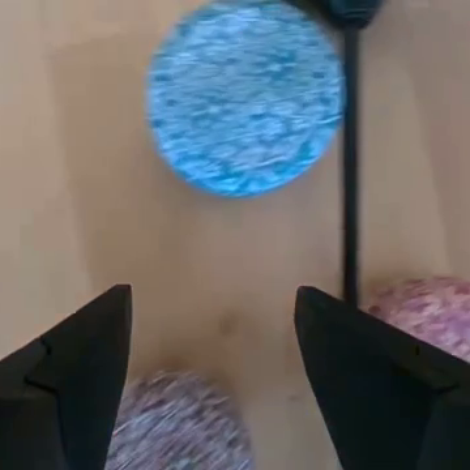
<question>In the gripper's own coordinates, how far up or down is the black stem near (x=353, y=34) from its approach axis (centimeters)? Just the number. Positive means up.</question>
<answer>7.1</answer>
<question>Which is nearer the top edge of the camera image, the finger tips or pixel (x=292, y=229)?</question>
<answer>Pixel (x=292, y=229)</answer>
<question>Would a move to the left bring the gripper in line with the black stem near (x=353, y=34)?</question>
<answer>No</answer>
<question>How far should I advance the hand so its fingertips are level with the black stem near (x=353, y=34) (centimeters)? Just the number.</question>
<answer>8.7</answer>
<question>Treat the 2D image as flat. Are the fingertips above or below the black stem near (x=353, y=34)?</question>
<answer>Below</answer>
